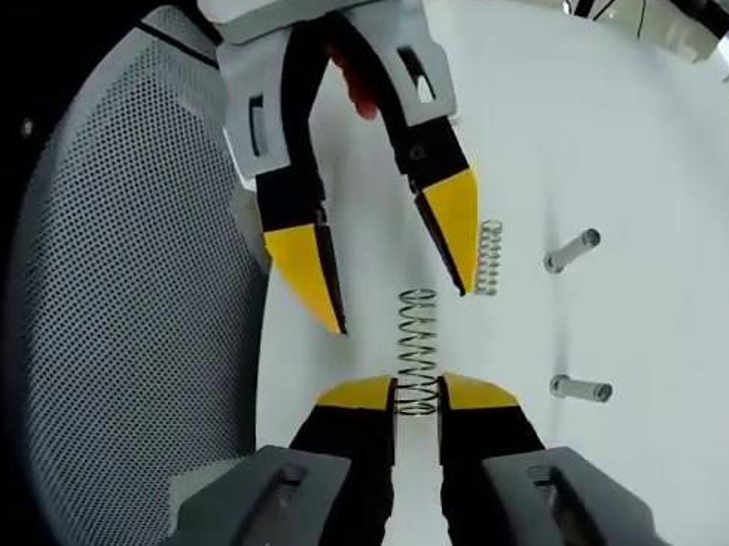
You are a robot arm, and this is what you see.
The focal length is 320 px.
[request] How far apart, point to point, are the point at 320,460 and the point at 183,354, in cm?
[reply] approximately 18.0cm
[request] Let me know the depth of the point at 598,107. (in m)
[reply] approximately 0.229m
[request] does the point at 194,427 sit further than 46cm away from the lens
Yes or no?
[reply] no
